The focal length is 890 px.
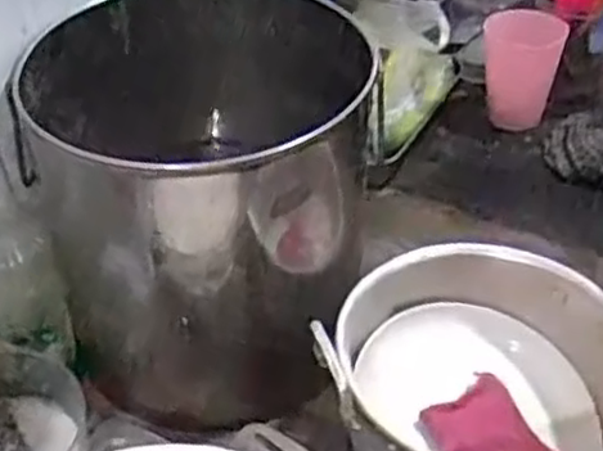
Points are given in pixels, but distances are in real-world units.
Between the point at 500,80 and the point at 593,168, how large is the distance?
15.4 centimetres

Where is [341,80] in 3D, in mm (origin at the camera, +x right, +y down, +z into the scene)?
(36, -133, 817)

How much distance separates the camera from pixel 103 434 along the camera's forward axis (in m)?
0.724

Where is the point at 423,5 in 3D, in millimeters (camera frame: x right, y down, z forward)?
(140, -254, 1034)

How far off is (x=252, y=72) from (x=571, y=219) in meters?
0.369

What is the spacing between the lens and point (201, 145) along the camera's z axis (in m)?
0.862

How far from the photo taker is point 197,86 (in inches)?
32.68

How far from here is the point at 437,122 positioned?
39.55 inches

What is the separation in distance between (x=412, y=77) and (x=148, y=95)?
31.6cm

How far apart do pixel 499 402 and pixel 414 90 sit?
37.8 centimetres

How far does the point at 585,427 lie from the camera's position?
0.725m

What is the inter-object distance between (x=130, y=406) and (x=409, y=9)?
0.561m

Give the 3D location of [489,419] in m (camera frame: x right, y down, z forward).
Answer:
(0.142, 0.148, 0.706)

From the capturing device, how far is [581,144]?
95.9 centimetres

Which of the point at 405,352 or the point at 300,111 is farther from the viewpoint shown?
the point at 300,111

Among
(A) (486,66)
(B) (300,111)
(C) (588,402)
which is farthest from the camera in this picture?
(A) (486,66)

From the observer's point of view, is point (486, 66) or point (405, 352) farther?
point (486, 66)

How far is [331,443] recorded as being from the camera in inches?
28.54

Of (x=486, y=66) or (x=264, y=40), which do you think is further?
(x=486, y=66)

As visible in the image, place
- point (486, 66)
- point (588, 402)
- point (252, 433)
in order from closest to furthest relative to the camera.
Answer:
point (252, 433) < point (588, 402) < point (486, 66)

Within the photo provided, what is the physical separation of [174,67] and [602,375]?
17.64 inches

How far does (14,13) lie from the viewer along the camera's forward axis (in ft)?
2.226

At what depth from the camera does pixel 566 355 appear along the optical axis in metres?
0.744
